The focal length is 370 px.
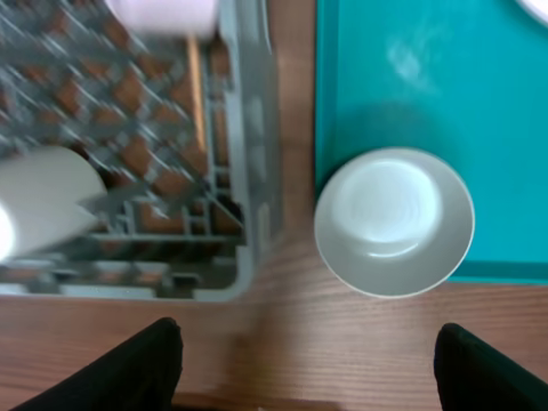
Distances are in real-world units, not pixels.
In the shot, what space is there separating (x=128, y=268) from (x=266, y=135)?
0.143 metres

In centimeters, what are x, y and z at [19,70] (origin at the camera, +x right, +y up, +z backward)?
(-20.7, 11.1, -32.3)

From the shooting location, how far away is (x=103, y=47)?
12.23 inches

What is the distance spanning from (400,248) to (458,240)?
5.6cm

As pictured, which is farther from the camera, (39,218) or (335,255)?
(335,255)

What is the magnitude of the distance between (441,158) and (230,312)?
247 millimetres

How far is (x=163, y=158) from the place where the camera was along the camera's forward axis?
1.008 feet

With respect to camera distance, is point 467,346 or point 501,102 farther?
point 501,102

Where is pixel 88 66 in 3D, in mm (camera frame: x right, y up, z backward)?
(-151, 114, -317)

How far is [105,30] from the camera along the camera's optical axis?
0.310 metres

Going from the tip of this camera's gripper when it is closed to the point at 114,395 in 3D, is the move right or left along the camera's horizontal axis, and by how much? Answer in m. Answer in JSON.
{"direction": "left", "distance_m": 0.036}

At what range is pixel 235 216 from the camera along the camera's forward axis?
1.069 ft

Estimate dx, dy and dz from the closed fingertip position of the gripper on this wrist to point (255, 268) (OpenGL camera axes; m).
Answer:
(-0.020, -0.008, -0.152)

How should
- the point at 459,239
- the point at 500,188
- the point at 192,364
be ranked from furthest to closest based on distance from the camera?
the point at 192,364, the point at 500,188, the point at 459,239

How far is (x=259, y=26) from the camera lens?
0.827 feet

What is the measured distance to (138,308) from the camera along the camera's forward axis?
39.1cm

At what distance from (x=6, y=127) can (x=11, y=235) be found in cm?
13.8

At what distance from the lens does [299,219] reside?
1.105 feet

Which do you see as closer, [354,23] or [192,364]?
[354,23]

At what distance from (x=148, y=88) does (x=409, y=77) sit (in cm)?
20.7

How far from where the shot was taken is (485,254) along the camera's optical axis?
0.315m

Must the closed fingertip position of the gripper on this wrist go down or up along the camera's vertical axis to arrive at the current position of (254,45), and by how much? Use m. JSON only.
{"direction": "up", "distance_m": 0.135}

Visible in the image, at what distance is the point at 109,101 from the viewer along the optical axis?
1.046 ft

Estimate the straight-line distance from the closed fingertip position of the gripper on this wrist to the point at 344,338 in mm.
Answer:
293

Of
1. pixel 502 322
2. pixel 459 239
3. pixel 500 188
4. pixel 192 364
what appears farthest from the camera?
pixel 192 364

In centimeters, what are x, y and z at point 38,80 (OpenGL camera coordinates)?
(-19.1, 10.2, -31.9)

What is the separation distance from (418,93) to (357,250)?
0.142m
